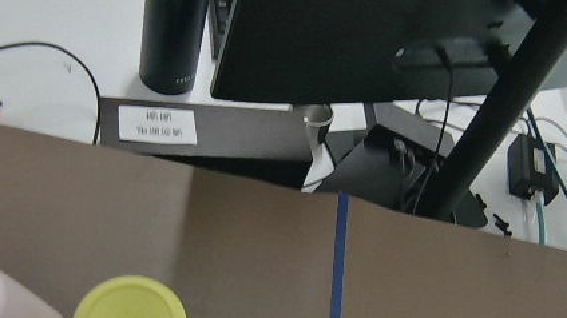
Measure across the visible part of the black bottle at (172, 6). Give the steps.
Physical span ≈ 6.7 cm
Opposite edges: (145, 4), (206, 10)
Span in the image = √((206 − 145)² + (10 − 4)²) = 61 px
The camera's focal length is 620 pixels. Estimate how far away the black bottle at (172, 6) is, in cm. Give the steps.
Depth = focal length × physical span / span in the image = 620 × 6.7 / 61 = 68.1 cm
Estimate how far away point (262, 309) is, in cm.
51.9
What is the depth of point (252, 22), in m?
0.527
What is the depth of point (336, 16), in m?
0.543
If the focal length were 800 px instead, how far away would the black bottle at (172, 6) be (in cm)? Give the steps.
Depth = focal length × physical span / span in the image = 800 × 6.7 / 61 = 87.9 cm
